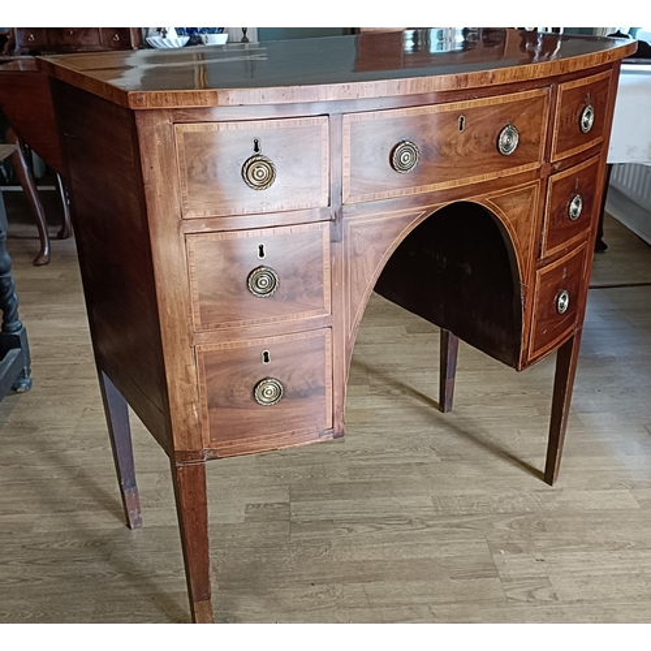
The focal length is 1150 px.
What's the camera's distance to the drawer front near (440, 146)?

about 218.1 centimeters

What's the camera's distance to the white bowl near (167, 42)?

about 495.6 centimeters

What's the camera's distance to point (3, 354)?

about 341.8 centimeters

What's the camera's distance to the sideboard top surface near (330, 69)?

about 219.9 centimeters

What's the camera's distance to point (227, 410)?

about 222.3 centimeters

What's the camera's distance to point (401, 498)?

about 290.7 centimeters

